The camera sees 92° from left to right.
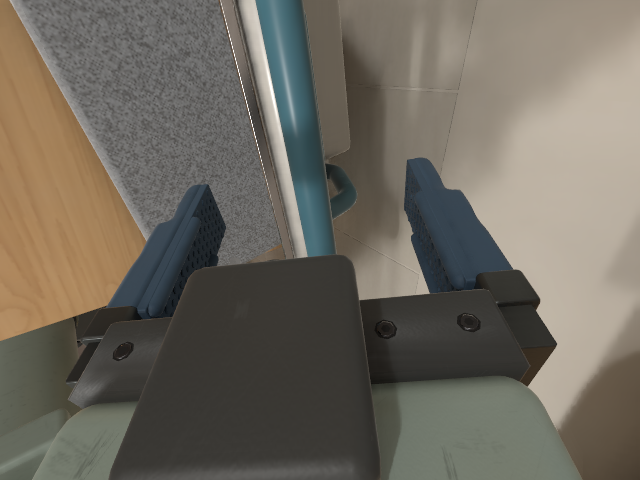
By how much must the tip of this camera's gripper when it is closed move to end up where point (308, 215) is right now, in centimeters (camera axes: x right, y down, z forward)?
(-0.2, 0.7, 4.1)

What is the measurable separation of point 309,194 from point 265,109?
79 millimetres

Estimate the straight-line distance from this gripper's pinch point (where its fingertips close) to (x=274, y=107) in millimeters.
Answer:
95

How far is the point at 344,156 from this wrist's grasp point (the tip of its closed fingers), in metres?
0.505

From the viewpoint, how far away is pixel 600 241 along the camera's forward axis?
13.62 inches

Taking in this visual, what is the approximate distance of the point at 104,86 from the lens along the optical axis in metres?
0.369

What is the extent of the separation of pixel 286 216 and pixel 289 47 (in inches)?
5.93

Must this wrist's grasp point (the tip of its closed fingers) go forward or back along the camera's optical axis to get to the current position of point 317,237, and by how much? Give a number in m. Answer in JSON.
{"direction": "forward", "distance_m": 0.051}

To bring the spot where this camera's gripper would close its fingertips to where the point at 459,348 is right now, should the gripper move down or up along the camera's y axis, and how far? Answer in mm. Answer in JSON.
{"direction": "down", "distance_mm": 44}

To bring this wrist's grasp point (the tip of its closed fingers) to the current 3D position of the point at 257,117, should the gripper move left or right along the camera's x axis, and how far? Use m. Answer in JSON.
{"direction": "left", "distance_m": 0.039}

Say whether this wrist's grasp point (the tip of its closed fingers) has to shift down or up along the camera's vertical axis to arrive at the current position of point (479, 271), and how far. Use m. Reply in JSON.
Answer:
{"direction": "down", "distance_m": 0.031}

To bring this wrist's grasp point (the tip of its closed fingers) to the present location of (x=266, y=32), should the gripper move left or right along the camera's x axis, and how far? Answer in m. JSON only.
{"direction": "left", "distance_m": 0.019}

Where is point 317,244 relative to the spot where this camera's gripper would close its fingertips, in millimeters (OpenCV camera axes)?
(4, 25, 54)

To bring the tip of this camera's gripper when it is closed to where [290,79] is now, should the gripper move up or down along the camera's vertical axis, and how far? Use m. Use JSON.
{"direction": "up", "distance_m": 0.057}

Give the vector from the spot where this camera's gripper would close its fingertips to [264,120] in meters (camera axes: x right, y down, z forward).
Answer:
(-0.036, -0.066, 0.072)

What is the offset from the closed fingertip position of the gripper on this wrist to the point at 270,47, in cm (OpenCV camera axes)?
(-1.8, -6.9, -1.0)

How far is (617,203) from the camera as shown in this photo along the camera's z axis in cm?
32.6

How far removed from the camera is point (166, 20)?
0.381 meters

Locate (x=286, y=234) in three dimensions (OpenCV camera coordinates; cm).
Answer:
(-3.0, -0.5, 27.9)

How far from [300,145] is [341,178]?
0.283 metres
